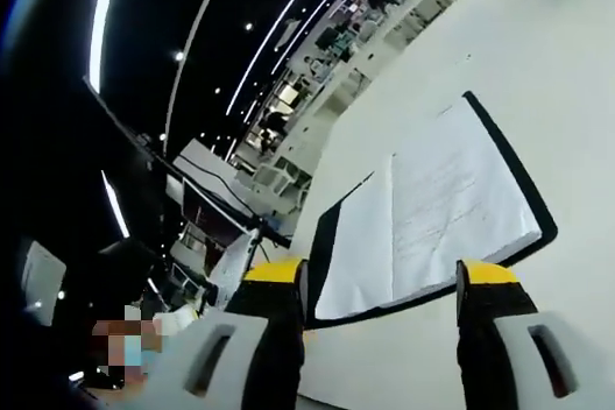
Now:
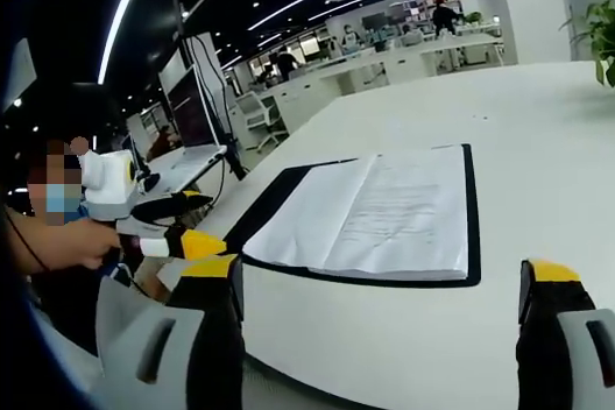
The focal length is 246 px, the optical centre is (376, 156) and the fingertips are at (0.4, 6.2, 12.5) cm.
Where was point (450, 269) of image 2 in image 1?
[520, 236]
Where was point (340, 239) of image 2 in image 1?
[397, 260]
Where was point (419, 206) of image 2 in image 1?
[455, 184]
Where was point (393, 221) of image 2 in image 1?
[438, 215]
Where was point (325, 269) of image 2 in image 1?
[397, 299]
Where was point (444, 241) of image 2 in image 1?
[499, 208]
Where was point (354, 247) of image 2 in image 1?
[414, 262]
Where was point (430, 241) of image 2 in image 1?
[484, 216]
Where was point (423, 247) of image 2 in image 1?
[480, 226]
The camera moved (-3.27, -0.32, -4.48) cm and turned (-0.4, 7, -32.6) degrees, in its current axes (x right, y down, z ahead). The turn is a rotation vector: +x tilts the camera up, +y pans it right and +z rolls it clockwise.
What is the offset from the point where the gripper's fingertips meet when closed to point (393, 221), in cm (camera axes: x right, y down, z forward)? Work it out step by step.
In image 1: (438, 215)
Lens distortion: small
With the camera's turn undone = (438, 215) rotated by (0.4, -7, 32.6) degrees = (368, 228)
Parallax in x = 368 - 393 = -25 px
Pixels from centre = 368 - 376 = -8 px
Depth = (focal length · move right - pixels from centre · move ahead) / parallax = (246 · (-3.27) - (-8) · (-4.48)) / (-25) = (-804.42 - 35.84) / (-25) = -840.26 / (-25) = 33.6 cm
Right of the camera ≈ 2.3 cm
Down from the camera ≈ 9.2 cm
From the fingertips = (right, down, depth) - fingertips = (2.3, 9.2, 33.6) - (0.4, 6.2, 12.5) = (1.9, 3.0, 21.1) cm
Is that point where the fingertips would close? no
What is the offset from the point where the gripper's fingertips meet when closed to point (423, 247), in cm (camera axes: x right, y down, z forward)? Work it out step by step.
In image 1: (480, 226)
Lens distortion: small
With the camera's turn undone = (480, 226) rotated by (0.4, -7, 32.6) degrees = (397, 257)
Parallax in x = 397 - 423 = -26 px
Pixels from centre = 397 - 376 = 21 px
Depth = (focal length · move right - pixels from centre · move ahead) / parallax = (246 · (-3.27) - 21 · (-4.48)) / (-26) = (-804.42 - (-94.08)) / (-26) = -710.34 / (-26) = 27.3 cm
Right of the camera ≈ 5.5 cm
Down from the camera ≈ 10.8 cm
From the fingertips = (right, down, depth) - fingertips = (5.5, 10.8, 27.3) - (0.4, 6.2, 12.5) = (5.1, 4.6, 14.8) cm
Is that point where the fingertips would close? no
